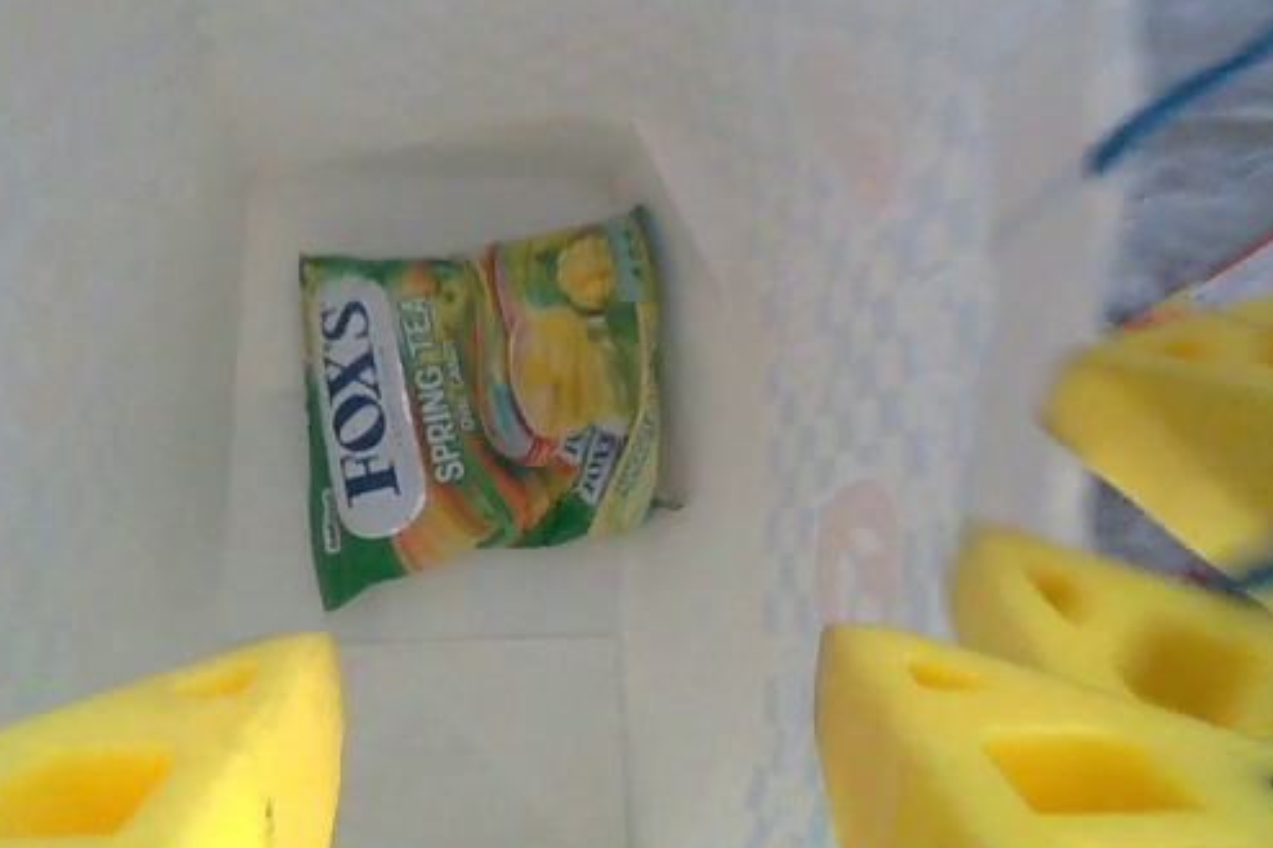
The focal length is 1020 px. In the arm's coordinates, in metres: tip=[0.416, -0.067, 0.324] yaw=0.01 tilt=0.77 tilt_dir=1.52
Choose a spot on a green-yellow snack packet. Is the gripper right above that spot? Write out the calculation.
Green-yellow snack packet: pixel (480, 385)
Going straight down, the gripper lands at: (519, 651)
Offset right in the image ≈ -0.017 m
Offset up in the image ≈ 0.094 m
Image right, in the arm's axes = (cos(yaw), sin(yaw)) = (cos(0.01), sin(0.01)) = (1.000, 0.010)
Image up, in the arm's axes = (-sin(yaw), cos(yaw)) = (-0.010, 1.000)
Move = offset right * image right + offset up * image up = -0.017 * (1.000, 0.010) + 0.094 * (-0.010, 1.000) = (-0.018, 0.094) m
Target = tip + move = (0.416, -0.067) + (-0.018, 0.094) = (0.398, 0.027) m
Distance to move = sqrt((-0.018)^2 + 0.094^2) = 0.096 m
Lined up (within 0.02 m)? 0.096 >= 0.02, so no
